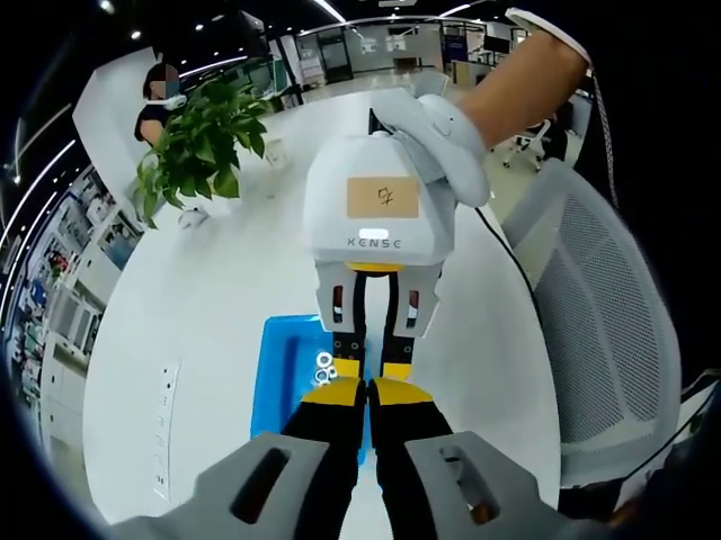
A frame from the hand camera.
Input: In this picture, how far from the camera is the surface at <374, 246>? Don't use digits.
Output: Nine centimetres.
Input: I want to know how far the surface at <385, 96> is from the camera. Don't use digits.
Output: Eight centimetres.
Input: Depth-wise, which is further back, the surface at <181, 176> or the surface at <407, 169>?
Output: The surface at <181, 176>.
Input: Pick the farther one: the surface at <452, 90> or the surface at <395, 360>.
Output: The surface at <452, 90>.
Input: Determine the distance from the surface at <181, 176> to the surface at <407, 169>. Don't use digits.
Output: Fifty-one centimetres.
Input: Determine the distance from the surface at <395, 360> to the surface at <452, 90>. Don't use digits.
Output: Four hundred ninety-three centimetres.
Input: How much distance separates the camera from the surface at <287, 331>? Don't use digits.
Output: Twenty-nine centimetres.
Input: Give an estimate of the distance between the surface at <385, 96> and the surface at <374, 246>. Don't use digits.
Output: Six centimetres.
